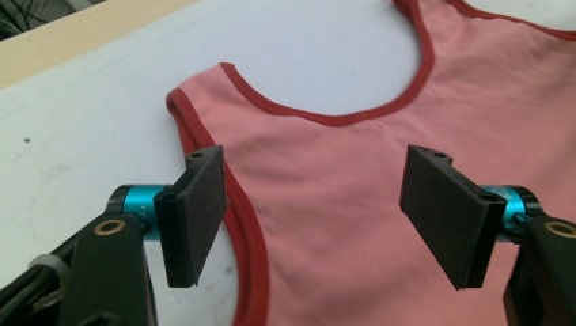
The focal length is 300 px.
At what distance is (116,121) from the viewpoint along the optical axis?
20.1 cm

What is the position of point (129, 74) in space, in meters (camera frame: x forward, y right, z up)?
(0.222, -0.119, 0.067)

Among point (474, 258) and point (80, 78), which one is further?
point (80, 78)

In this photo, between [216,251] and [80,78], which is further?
[80,78]

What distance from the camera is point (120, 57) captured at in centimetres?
23.1

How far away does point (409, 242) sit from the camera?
16.5 centimetres

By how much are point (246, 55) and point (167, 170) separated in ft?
0.371

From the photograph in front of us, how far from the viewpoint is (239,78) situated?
0.219 m

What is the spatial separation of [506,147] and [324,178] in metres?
0.130

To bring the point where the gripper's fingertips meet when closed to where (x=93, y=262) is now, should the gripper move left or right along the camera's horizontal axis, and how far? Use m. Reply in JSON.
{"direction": "left", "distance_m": 0.049}

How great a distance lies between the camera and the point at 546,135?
207mm

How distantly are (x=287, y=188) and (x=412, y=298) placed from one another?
0.089 meters

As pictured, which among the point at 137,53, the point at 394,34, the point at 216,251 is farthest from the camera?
the point at 394,34

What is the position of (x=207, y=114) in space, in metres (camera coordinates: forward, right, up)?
(0.204, -0.055, 0.033)

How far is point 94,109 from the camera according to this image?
20.5 centimetres

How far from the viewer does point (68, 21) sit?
0.890ft

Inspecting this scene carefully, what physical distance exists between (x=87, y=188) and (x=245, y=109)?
11.0 cm

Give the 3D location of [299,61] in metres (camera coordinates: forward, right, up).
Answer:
(0.233, 0.010, 0.079)

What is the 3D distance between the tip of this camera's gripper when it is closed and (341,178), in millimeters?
74

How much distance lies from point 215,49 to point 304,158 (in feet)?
0.402

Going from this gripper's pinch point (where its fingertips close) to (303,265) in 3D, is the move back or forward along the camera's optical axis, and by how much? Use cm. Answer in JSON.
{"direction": "forward", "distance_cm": 4.5}

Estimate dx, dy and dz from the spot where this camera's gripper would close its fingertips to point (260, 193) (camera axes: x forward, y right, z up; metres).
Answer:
(0.064, -0.027, -0.012)

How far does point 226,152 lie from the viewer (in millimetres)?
190

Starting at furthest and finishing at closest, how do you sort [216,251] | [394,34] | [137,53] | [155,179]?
1. [394,34]
2. [137,53]
3. [155,179]
4. [216,251]

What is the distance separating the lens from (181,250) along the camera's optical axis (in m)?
0.074

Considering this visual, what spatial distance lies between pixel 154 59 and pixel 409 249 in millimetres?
226

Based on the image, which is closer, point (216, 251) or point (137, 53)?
point (216, 251)
